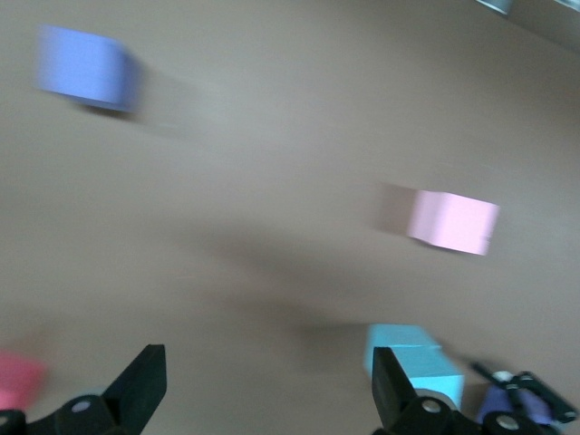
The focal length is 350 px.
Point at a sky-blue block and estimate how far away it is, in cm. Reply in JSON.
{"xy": [430, 371], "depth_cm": 36.6}
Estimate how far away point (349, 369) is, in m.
0.465
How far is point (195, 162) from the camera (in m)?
0.407
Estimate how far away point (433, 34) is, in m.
0.409
